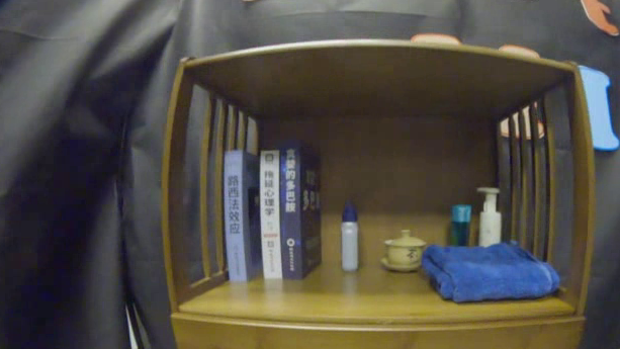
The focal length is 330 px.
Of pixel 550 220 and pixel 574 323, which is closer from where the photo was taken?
pixel 574 323

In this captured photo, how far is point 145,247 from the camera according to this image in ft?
2.332

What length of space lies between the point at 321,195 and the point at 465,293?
1.366ft

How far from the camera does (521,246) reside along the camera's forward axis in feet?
1.634

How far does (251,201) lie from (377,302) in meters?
0.301

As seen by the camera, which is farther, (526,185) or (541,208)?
(526,185)

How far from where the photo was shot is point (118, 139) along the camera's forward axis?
2.364ft

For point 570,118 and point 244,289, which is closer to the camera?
point 570,118

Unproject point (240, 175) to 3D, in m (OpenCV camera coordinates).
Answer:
(-0.119, -0.002, 0.560)

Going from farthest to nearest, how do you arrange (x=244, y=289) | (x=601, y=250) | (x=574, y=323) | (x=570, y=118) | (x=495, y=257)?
(x=601, y=250) → (x=244, y=289) → (x=495, y=257) → (x=570, y=118) → (x=574, y=323)

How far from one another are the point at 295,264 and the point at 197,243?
257 mm

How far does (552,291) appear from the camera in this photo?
342mm

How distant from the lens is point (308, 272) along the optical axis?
0.590m

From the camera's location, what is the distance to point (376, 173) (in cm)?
71.0

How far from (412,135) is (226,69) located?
0.437 metres

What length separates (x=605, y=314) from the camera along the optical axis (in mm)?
590

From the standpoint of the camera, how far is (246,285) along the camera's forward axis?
513mm

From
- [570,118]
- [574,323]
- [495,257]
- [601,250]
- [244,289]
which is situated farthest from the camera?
[601,250]

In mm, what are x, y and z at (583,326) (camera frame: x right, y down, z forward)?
(343, 201, 269)

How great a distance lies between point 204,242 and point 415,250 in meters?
0.368

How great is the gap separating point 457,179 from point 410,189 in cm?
11.1

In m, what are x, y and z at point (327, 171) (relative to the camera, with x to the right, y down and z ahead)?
(0.037, -0.008, 0.727)

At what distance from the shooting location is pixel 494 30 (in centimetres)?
73.9
